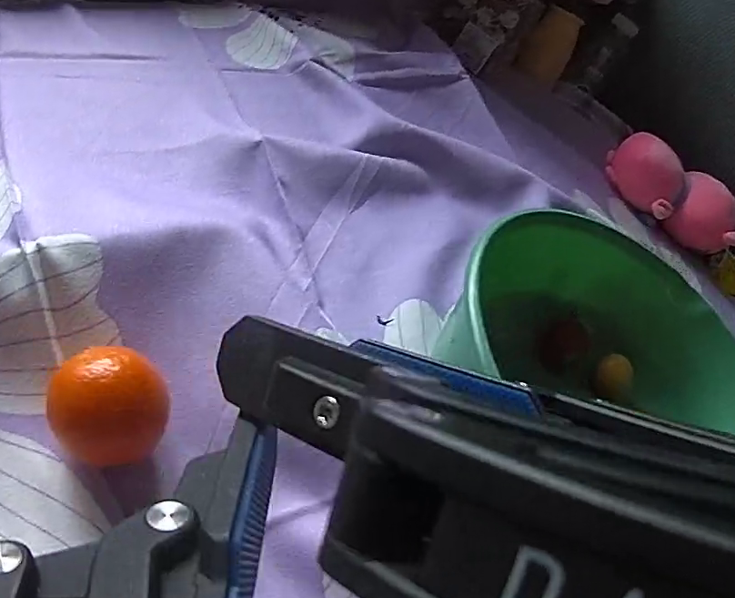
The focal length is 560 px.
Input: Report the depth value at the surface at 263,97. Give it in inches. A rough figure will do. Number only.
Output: 15
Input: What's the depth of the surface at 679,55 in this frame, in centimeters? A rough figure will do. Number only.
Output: 66
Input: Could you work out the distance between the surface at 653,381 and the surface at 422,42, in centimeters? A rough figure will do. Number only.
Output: 42
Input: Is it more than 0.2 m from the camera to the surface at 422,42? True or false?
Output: True
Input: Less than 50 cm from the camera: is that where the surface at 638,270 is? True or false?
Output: True
